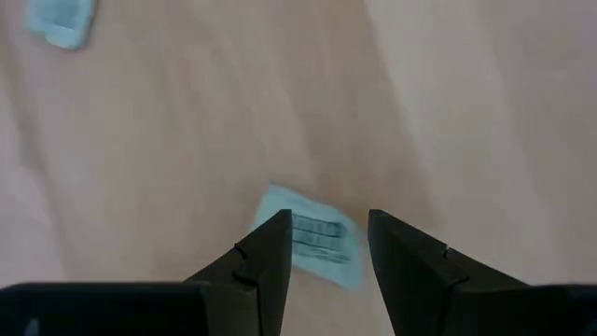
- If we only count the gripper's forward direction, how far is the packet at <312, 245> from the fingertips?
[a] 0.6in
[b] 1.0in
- b
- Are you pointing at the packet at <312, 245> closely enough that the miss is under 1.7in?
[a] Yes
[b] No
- a
